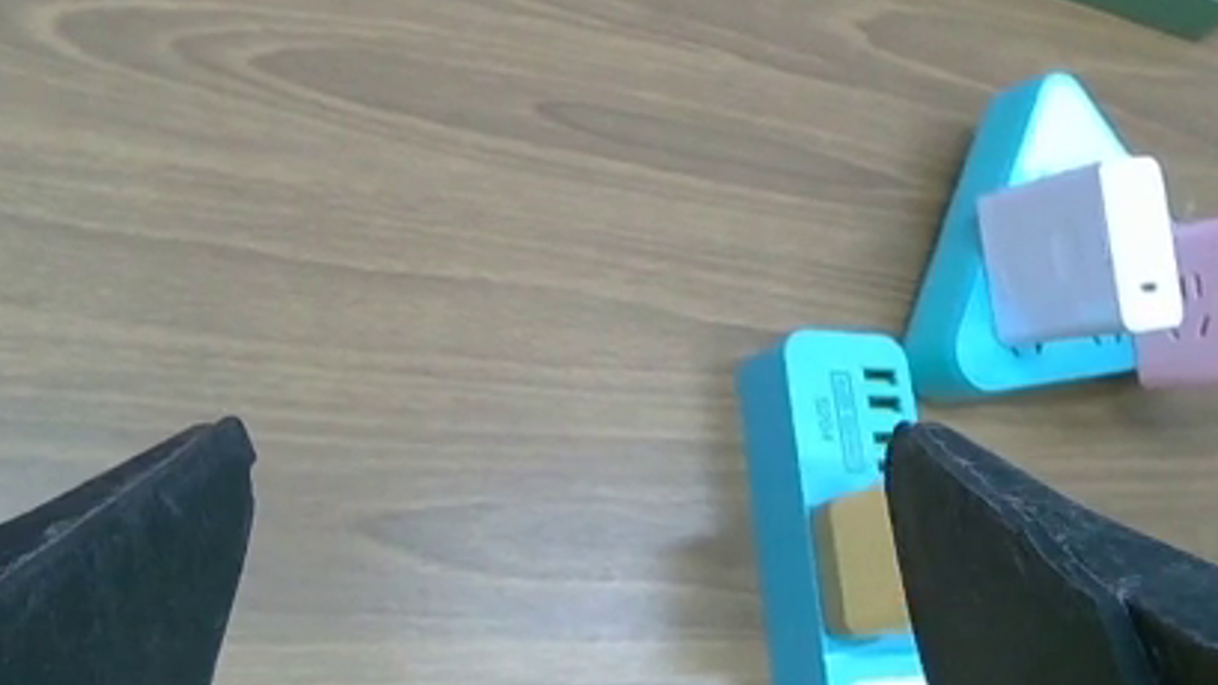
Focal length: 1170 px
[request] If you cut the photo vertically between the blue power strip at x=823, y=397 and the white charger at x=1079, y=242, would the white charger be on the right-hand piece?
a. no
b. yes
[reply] b.
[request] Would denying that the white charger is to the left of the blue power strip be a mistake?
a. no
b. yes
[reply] a.
